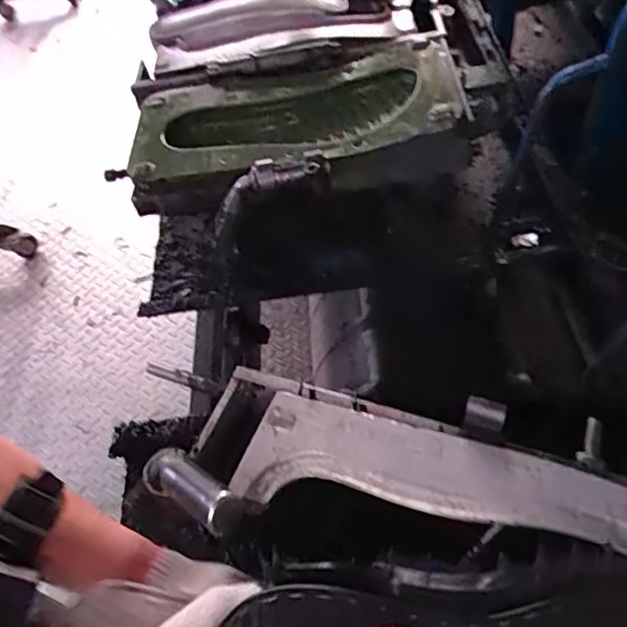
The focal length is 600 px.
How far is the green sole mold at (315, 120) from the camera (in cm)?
65.9
